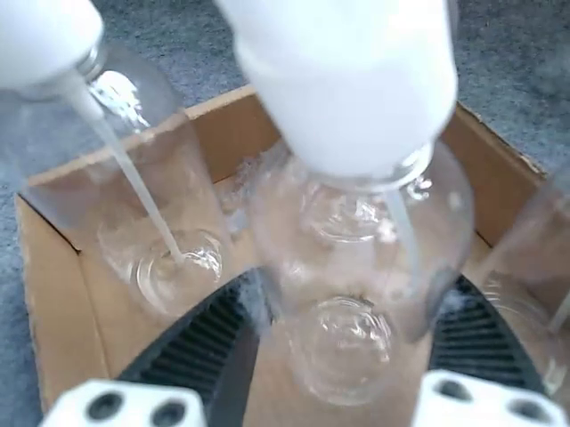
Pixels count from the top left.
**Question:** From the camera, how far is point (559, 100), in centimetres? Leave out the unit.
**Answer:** 21.3

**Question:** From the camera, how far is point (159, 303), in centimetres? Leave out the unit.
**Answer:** 16.1

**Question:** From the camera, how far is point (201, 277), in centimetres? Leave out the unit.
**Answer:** 16.5

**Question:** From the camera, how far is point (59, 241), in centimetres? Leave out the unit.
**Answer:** 15.6

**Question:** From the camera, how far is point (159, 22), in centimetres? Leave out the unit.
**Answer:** 27.6

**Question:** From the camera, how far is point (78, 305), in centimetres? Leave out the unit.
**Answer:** 14.7

